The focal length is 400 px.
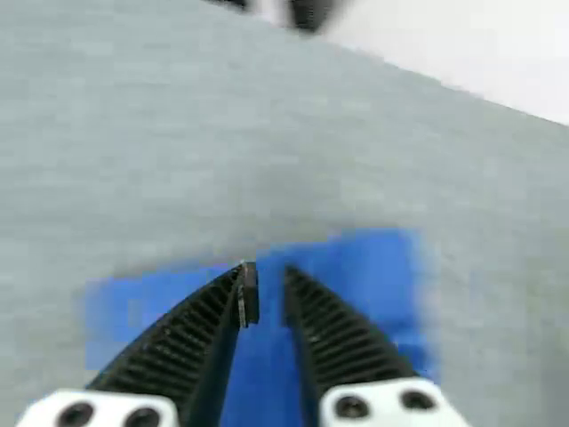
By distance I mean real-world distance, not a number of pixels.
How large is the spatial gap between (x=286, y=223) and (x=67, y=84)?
0.140m

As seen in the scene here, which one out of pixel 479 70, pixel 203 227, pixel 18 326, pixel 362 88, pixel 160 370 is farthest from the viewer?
pixel 479 70

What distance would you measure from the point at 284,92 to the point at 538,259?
0.773 feet

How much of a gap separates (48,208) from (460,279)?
9.93 inches

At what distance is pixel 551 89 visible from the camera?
408mm

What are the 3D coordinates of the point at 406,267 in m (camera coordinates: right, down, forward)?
(0.083, 0.037, 0.253)

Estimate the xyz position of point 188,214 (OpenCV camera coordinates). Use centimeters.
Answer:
(-4.5, 0.4, 21.5)

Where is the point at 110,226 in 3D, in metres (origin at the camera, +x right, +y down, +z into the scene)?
(-0.080, 0.009, 0.200)

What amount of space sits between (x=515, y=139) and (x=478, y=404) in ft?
0.740

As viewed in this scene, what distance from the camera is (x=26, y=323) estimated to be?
17.5 centimetres

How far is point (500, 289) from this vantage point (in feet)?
0.944

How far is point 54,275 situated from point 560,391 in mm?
327

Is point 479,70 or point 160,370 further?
point 479,70

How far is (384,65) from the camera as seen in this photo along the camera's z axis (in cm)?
31.5

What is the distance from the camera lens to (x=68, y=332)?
0.588ft

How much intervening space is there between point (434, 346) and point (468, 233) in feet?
0.299

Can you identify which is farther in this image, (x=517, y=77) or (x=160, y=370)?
(x=517, y=77)

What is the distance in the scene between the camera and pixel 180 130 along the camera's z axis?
229 mm

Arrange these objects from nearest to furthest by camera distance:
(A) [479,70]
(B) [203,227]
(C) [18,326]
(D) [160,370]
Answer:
(D) [160,370]
(C) [18,326]
(B) [203,227]
(A) [479,70]

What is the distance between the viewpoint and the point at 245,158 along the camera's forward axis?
23.8 cm

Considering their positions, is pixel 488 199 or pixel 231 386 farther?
pixel 488 199

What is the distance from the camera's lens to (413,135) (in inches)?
11.99

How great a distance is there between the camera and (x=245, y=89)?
0.837ft
